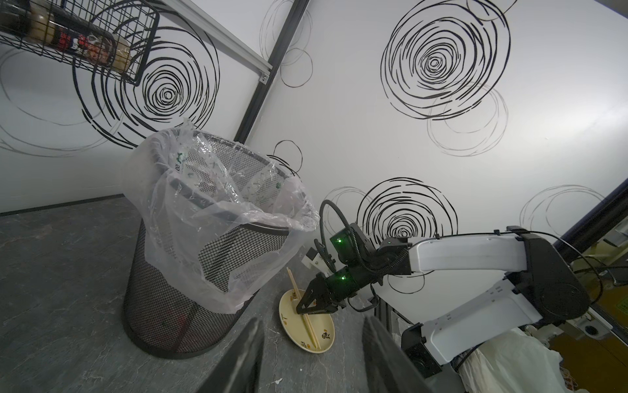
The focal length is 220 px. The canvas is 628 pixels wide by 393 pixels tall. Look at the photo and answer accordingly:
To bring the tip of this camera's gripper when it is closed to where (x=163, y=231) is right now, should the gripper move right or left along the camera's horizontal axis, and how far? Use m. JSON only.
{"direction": "left", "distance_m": 0.149}

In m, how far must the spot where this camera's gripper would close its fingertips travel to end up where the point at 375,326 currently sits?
0.03

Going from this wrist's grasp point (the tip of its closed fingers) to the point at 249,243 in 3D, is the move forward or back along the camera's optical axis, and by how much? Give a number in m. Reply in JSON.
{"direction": "forward", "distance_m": 0.152}

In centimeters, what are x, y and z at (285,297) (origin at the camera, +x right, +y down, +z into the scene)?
(-6.3, 22.3, 53.3)

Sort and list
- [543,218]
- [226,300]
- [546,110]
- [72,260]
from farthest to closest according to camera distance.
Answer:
[543,218] → [546,110] → [72,260] → [226,300]

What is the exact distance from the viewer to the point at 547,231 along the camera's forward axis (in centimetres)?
61.7

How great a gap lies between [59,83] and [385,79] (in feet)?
2.41

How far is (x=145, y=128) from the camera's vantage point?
52.6cm

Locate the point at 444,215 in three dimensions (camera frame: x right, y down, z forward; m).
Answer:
(0.417, 0.049, 0.688)

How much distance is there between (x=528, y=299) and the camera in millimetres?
370

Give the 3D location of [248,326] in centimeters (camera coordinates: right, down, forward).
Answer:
(-2.4, 4.5, 8.4)

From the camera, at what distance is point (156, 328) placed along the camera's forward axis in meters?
0.30

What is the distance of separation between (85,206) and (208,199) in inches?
17.22

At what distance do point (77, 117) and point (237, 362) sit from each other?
1.857 ft

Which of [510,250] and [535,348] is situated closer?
[510,250]

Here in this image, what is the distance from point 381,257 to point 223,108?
2.037 ft

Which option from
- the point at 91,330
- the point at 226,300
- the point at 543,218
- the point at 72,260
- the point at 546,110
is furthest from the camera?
the point at 543,218

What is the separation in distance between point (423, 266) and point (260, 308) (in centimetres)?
35.4

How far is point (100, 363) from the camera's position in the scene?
0.29 meters

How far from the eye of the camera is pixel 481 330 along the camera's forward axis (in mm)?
404

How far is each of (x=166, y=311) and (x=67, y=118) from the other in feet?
1.26

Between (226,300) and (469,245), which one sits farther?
(469,245)

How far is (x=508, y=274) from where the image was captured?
0.41m

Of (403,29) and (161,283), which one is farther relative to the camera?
(403,29)

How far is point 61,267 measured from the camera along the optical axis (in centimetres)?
34.6

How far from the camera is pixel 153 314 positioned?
29.8 cm

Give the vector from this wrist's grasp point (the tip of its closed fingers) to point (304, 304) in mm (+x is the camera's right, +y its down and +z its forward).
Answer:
(-17, 181, 422)
